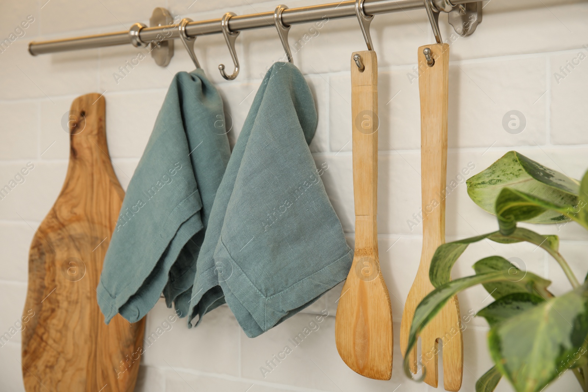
**Question:** Tell me how far into the scene the metal s-hook at (230, 45) sits, measured from the camera. Give it in centimetres. Round it.
**Answer:** 62cm

**Question:** How far apart are the wooden spatula at (365, 267) and the metal s-hook at (230, 45) in real space, point to point, in centimetres? Round it.
**Answer:** 26cm

**Question:** How far back from the lens is the cutting board handle at (88, 146), in centimetres? Round it.
**Answer:** 73cm

**Question:** Next, the distance between the spatula handle at (433, 142) and the folded kitchen towel at (270, 215). Give it in centimetres. Round it.
**Answer:** 16cm

**Question:** Say how far the cutting board handle at (88, 146) is from point (369, 216). Give it in centimetres. Round it.
**Answer:** 37cm

**Question:** Please tell me the depth of the folded kitchen towel at (270, 215) as seen from the camera. Give it in centimetres. Round it.
**Answer:** 55cm

**Question:** which one is more distant point (35, 305) or point (369, 216)
**Answer:** Point (35, 305)

**Question:** Between point (35, 305) and point (529, 81), what's the distance, in centimetres? Round it.
**Answer:** 62cm

